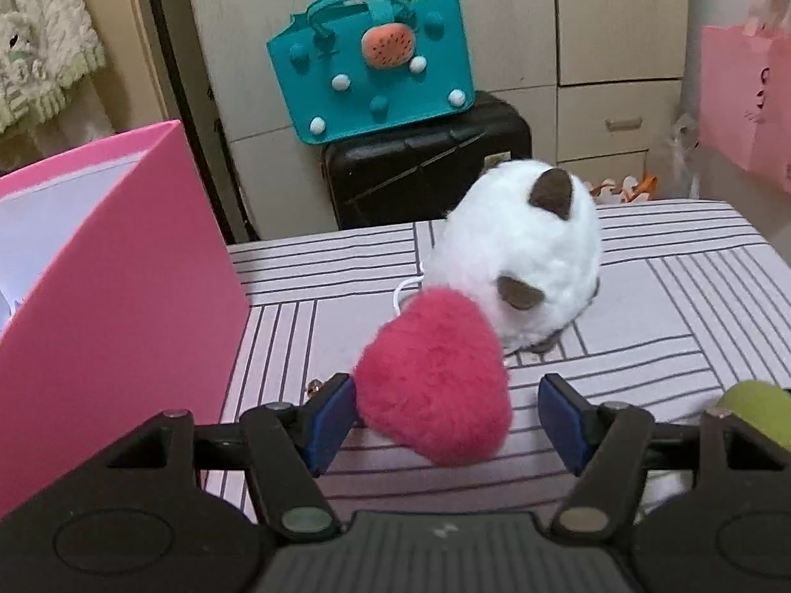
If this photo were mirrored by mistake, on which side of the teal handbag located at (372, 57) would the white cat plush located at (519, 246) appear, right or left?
left
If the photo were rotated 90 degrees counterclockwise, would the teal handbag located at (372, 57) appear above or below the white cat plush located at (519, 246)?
below
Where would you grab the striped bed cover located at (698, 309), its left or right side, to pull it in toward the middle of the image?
left
